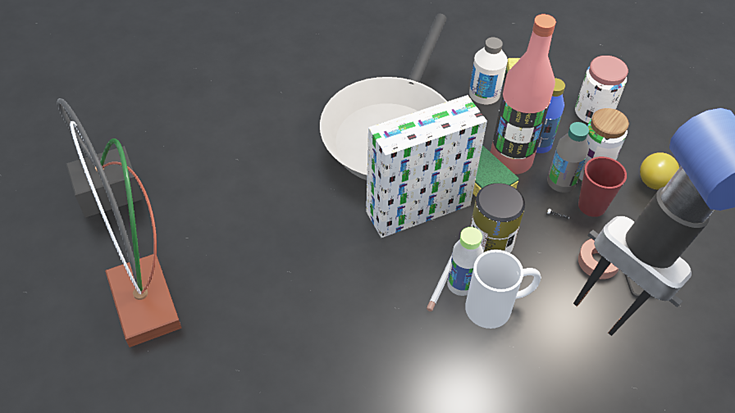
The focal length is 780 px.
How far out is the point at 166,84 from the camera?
1464 millimetres

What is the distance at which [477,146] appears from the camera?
1.177 metres

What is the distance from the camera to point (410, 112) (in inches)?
56.06

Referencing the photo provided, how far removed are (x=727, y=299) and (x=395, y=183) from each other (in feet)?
1.780

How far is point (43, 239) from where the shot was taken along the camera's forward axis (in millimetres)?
1245

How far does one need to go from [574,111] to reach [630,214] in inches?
9.62

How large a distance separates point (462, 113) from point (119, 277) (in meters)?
0.568

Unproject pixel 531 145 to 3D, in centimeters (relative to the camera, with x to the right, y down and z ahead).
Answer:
(27.3, -10.1, 129.2)

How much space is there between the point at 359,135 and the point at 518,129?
288 millimetres

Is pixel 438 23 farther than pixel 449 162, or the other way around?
pixel 438 23

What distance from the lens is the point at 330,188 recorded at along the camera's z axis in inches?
51.86

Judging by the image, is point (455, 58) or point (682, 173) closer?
point (682, 173)

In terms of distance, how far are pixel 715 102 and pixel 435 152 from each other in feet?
2.123

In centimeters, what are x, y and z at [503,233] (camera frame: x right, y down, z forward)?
(20.5, 4.1, 117.4)

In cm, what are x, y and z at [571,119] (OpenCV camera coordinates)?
(37.3, -16.0, 142.6)

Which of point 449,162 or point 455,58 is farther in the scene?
point 455,58

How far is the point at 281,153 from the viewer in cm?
136.4

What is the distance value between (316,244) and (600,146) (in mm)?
484

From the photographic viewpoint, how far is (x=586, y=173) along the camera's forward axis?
4.043 feet

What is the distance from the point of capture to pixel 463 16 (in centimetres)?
159.9

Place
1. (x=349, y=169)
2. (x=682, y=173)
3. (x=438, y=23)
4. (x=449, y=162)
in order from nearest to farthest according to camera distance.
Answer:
(x=682, y=173) → (x=449, y=162) → (x=349, y=169) → (x=438, y=23)

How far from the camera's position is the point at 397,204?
1203 millimetres

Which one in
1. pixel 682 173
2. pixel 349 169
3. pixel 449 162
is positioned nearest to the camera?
pixel 682 173
